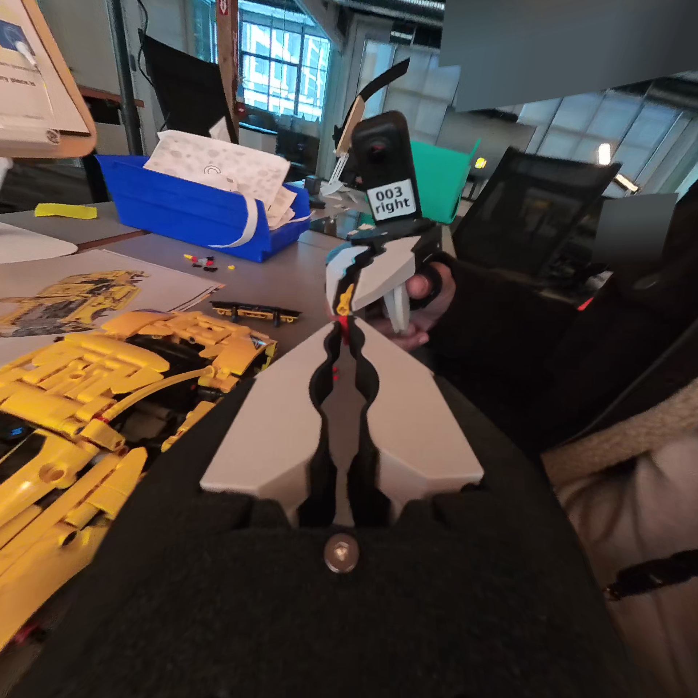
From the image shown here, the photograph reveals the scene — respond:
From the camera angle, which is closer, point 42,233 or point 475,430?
point 475,430

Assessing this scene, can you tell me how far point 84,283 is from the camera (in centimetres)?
34.1

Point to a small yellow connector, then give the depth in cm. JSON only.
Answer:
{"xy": [345, 299], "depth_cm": 16.7}

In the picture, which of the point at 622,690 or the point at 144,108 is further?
the point at 144,108

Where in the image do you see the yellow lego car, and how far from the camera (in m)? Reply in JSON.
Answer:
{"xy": [94, 408], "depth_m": 0.144}

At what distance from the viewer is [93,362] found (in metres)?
0.166

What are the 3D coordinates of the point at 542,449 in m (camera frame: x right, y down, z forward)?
(0.178, 0.092, 0.268)

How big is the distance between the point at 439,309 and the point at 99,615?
0.987 feet

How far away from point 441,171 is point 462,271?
1.086m

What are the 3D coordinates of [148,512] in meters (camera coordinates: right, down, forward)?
(-0.040, 0.033, 0.059)

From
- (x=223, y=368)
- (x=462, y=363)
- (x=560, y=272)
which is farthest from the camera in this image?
(x=560, y=272)

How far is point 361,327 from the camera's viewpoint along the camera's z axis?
0.124m

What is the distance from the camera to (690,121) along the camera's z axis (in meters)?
4.463

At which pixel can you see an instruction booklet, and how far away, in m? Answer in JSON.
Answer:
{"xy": [75, 291], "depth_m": 0.324}

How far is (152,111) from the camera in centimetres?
379.0

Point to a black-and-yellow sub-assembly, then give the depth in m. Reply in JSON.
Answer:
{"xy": [255, 312], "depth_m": 0.340}

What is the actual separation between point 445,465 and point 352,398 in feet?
0.715

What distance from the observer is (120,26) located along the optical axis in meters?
0.517

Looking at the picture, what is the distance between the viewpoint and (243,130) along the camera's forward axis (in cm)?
449.0

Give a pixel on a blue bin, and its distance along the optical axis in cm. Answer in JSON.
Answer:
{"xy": [196, 215], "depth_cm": 47.5}

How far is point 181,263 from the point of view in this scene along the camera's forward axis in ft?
1.451

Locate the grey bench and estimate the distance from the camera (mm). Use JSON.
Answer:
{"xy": [264, 279], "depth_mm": 457}

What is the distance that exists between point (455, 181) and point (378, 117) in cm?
116.0
